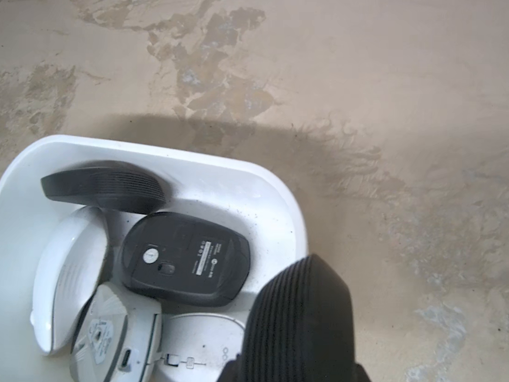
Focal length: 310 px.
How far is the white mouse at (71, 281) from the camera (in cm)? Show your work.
Real span ~ 4.6 cm
Edge pixels: (36, 269), (95, 289)
Span in the image = sqrt((95 - 36)**2 + (289 - 269)**2) = 62 px
Distance = focal length * real span / span in the image = 310 * 4.6 / 62 = 23.0 cm
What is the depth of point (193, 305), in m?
0.23
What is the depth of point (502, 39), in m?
0.23
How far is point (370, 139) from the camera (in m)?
0.24
